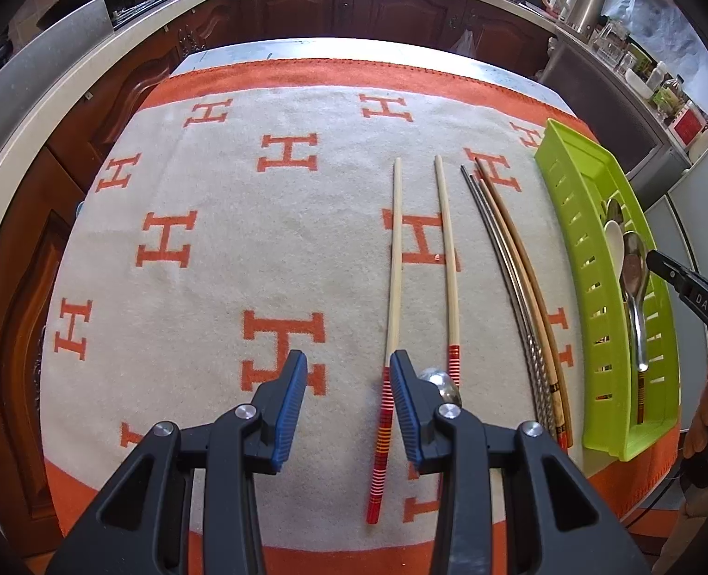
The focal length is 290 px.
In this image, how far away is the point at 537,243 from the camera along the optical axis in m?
0.190

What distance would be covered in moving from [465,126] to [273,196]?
7.80 inches

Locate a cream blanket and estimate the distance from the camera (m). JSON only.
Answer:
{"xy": [218, 277], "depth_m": 0.158}

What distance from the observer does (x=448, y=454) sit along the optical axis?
0.066 m

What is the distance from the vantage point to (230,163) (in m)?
0.191

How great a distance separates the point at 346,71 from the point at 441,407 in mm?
333

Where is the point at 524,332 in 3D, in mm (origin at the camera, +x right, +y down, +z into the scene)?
(111, 30, 160)

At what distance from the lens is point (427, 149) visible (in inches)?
8.36

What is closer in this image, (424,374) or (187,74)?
(424,374)

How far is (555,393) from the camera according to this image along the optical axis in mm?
143

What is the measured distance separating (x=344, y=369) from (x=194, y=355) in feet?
0.281

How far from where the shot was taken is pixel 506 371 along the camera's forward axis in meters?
0.153

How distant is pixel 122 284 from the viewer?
5.87 inches

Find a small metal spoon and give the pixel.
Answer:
(443, 386)

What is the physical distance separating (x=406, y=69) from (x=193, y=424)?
0.403 m

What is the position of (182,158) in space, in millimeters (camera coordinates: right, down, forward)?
(-145, -109, 191)

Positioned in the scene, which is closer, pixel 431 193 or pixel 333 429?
pixel 333 429

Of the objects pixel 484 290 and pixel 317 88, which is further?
pixel 317 88

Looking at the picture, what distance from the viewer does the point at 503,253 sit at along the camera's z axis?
0.178 metres
